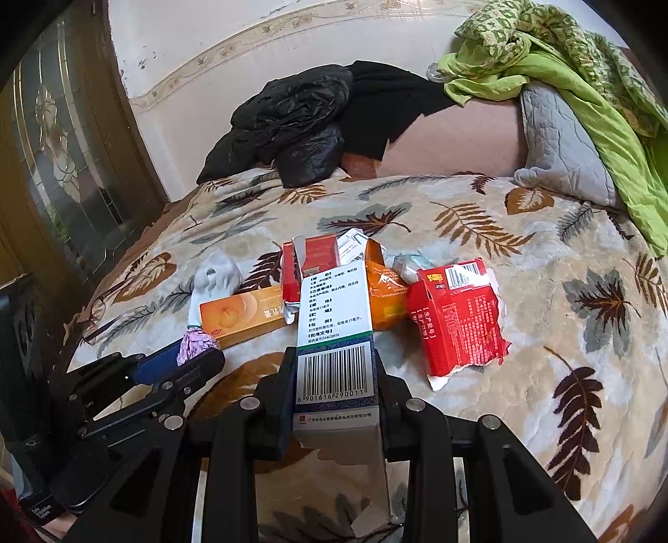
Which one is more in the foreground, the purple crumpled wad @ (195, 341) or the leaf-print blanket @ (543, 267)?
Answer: The purple crumpled wad is closer.
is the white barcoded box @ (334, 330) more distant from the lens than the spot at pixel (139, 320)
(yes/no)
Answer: No
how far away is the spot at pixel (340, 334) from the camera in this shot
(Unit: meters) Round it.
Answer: It's roughly 0.10 meters from the lens.
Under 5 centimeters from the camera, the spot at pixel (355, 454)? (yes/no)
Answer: No
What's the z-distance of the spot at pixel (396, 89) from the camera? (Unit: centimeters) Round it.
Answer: Somewhere near 49 centimeters.
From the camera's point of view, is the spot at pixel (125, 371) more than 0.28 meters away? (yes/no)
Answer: No
